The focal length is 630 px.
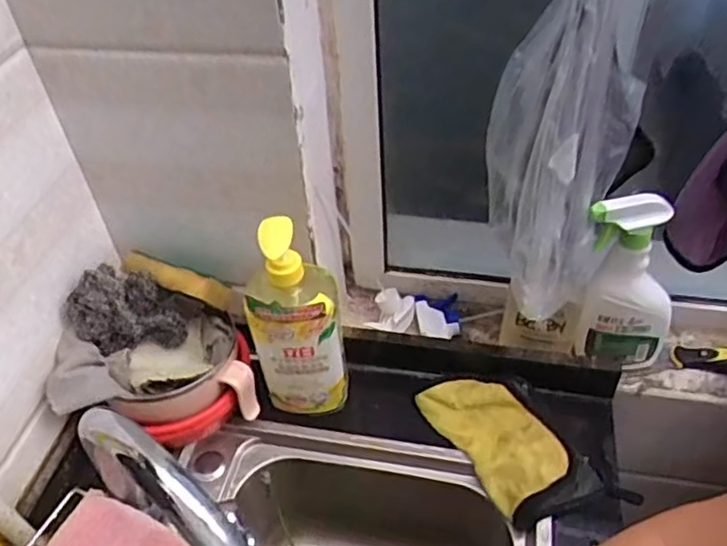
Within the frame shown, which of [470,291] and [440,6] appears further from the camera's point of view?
[470,291]

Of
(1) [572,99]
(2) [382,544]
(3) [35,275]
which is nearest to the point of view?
(1) [572,99]

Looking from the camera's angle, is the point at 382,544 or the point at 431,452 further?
the point at 382,544

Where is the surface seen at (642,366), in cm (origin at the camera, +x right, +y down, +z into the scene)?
(34.1, 11.4, 77.1)

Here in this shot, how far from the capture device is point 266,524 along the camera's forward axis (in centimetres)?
77.6

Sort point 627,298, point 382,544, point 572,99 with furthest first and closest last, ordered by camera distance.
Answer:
point 382,544
point 627,298
point 572,99

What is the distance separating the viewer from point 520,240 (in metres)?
0.632

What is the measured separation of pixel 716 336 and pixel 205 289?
0.631m

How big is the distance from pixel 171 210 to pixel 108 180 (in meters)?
0.072

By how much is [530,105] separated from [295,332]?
318 millimetres

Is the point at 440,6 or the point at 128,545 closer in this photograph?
the point at 128,545

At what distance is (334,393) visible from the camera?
2.386ft

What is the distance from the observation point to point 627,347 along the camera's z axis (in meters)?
0.745

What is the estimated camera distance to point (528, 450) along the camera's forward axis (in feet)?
2.283

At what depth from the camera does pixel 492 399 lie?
0.731 metres

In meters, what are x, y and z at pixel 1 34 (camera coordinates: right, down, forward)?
(-0.319, -0.210, 0.555)

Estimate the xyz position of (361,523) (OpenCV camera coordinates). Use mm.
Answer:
(-2, 304, 764)

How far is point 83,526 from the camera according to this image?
0.474m

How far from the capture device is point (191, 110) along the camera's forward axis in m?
0.602

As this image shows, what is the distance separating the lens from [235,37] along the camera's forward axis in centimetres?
53.3

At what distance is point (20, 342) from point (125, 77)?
0.912 feet

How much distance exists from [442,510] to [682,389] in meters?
0.325

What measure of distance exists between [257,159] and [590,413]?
18.93 inches
